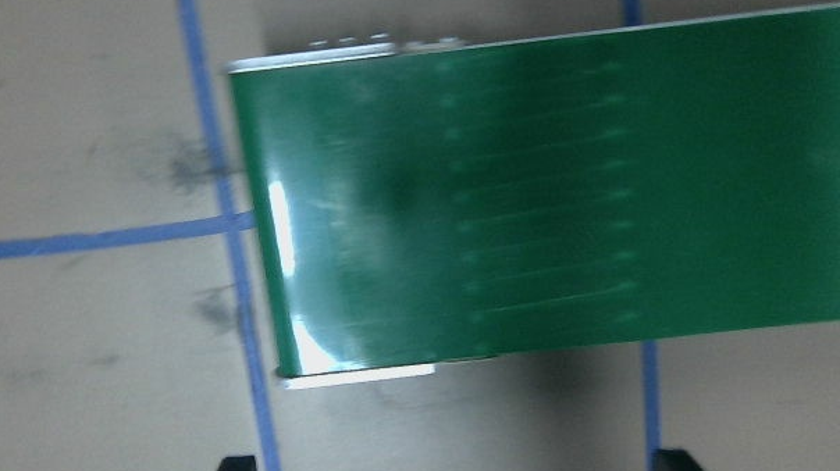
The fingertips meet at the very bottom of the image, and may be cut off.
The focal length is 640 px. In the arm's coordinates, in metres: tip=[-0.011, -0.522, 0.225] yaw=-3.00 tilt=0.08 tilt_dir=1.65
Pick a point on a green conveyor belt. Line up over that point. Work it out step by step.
Green conveyor belt: at (587, 189)
Where the gripper would land: (425, 293)
Offset right in the image ≈ 0.078 m
Offset up in the image ≈ 0.051 m
Image right, in the arm's axes = (cos(yaw), sin(yaw)) = (cos(-3.00), sin(-3.00)) = (-0.990, -0.141)
Image up, in the arm's axes = (-sin(yaw), cos(yaw)) = (0.141, -0.990)
Move = offset right × image right + offset up × image up = 0.078 × (-0.990, -0.141) + 0.051 × (0.141, -0.990) = (-0.070, -0.061) m
Target = tip + move = (-0.011, -0.522) + (-0.070, -0.061) = (-0.081, -0.583) m
Length of the move = √((-0.070)² + (-0.061)²) = 0.093 m
Lined up to begin with (within 0.02 m)? 0.093 ≥ 0.02, so no
